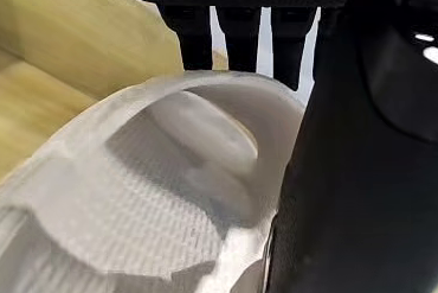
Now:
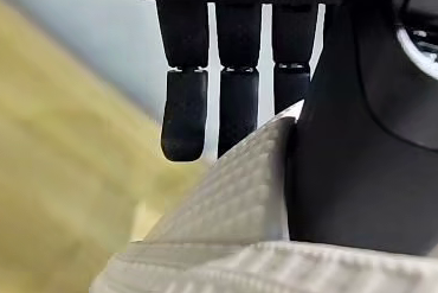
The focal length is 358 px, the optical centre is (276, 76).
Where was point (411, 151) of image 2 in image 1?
on the gripper
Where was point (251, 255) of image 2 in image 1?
out of view
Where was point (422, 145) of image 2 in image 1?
on the gripper
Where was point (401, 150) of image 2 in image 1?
on the gripper
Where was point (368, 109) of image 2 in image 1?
on the gripper
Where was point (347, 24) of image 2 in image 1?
on the gripper
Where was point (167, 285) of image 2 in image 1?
out of view
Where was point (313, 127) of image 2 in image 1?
on the gripper
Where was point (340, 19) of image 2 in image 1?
on the gripper
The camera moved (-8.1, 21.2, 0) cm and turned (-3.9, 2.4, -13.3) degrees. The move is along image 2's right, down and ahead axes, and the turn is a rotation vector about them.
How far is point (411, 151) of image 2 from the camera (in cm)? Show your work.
In image 1: it moves with the camera, so can't triangulate
Depth by eye ~ 6.0 cm
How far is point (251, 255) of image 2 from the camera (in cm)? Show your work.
In image 1: out of view, so can't triangulate
Depth by eye ~ 6.3 cm
